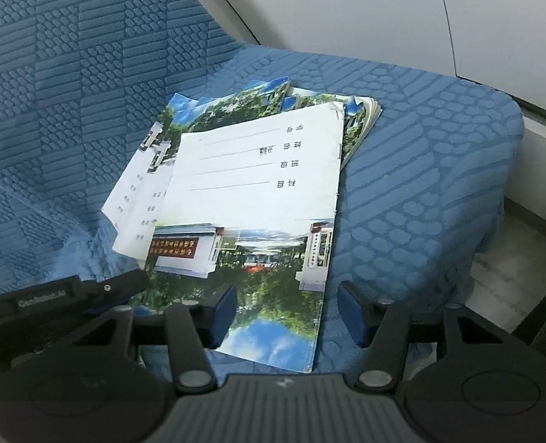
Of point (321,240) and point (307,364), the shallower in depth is point (307,364).
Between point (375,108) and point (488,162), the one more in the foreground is point (488,162).
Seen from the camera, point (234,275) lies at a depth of 19.9 centimetres.
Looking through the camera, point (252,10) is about 37.9 centimetres away.
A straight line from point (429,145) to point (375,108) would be 5.2 centimetres long.
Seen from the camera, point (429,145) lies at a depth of 17.0 centimetres.
